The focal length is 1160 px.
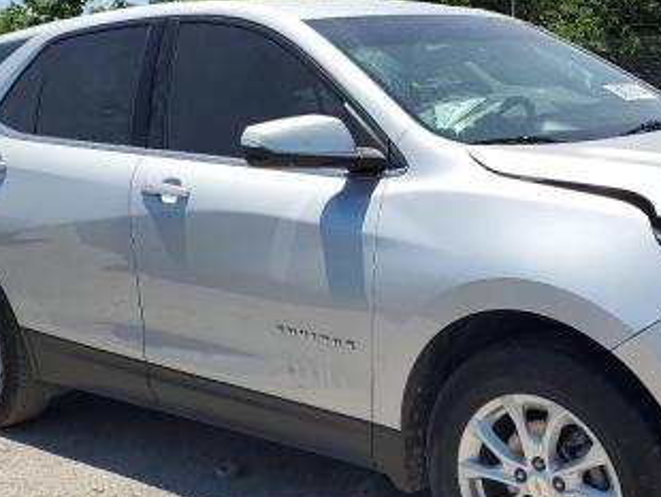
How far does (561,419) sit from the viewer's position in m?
3.00

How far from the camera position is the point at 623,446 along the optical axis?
2.84 metres

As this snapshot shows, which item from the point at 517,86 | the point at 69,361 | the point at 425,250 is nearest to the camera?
the point at 425,250

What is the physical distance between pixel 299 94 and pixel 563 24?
30.1 meters

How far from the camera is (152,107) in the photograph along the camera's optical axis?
4276mm

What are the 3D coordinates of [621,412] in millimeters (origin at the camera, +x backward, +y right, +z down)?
(-2850, 728, 411)

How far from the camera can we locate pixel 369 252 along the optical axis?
3384mm

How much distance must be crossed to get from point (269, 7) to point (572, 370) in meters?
1.82

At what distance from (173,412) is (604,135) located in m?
1.83

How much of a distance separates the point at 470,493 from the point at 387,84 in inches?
50.4

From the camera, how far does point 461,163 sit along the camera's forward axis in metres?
3.30

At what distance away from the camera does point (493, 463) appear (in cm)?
321

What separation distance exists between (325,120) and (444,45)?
748 millimetres

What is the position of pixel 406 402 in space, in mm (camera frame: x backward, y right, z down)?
(-3362, 220, 446)

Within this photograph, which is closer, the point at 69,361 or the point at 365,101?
the point at 365,101

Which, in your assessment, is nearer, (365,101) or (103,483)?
(365,101)

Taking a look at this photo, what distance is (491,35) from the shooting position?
4.24 m

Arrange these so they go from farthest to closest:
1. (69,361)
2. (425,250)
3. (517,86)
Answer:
(69,361), (517,86), (425,250)

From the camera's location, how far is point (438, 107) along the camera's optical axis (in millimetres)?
3582

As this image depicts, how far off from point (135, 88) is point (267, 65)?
2.20 feet

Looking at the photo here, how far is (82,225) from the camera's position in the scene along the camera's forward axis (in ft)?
14.3

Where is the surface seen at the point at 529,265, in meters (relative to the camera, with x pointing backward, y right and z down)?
(-3.00, 0.52, 0.04)
